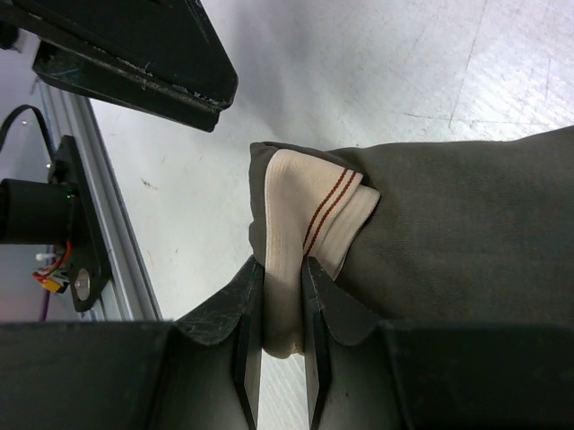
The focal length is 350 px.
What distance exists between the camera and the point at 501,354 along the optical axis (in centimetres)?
3.1

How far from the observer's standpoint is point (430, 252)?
0.125 meters

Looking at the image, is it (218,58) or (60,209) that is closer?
(218,58)

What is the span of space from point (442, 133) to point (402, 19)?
5.6 centimetres

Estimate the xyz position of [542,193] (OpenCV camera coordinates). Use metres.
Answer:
(0.078, -0.006, 0.107)

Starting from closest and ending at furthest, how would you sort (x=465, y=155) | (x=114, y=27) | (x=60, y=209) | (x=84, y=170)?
(x=114, y=27) < (x=465, y=155) < (x=60, y=209) < (x=84, y=170)

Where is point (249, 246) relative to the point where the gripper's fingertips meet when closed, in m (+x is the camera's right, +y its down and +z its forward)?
(-0.017, 0.000, 0.050)

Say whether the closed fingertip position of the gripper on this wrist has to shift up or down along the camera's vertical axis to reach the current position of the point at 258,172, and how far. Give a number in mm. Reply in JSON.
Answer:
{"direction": "up", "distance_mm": 35}

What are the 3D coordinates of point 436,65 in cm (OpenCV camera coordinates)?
(6.0, -5.9, 13.9)

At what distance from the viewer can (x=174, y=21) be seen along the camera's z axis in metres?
0.111

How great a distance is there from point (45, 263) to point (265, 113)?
385mm

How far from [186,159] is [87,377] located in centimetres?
23.2

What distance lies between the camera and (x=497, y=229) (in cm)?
11.3

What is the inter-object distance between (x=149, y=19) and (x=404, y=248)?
0.377 feet

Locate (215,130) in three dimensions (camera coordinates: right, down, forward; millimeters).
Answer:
(-45, -55, 230)

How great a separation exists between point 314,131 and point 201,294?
12.5 cm

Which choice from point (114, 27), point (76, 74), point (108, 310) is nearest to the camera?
point (114, 27)

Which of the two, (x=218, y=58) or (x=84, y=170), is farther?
(x=84, y=170)

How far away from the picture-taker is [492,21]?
127 mm

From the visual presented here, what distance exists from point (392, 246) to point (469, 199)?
0.032m

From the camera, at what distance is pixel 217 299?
0.095 m

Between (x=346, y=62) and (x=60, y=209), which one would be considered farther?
(x=60, y=209)

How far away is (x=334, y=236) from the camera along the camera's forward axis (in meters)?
0.142

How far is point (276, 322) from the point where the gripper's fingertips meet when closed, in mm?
33

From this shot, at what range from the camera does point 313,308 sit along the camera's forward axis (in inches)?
3.56

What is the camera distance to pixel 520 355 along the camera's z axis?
0.031 metres

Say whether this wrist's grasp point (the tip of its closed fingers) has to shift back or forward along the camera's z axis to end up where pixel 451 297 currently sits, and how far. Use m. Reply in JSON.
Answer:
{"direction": "back", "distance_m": 0.031}
